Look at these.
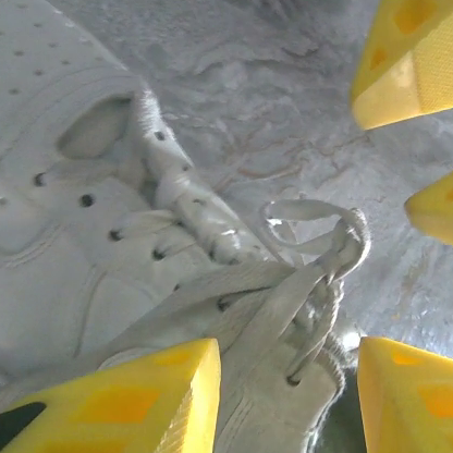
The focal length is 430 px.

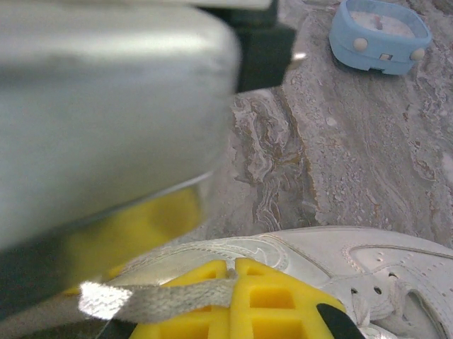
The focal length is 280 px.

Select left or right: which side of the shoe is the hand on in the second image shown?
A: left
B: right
A
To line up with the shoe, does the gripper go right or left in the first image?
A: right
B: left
B
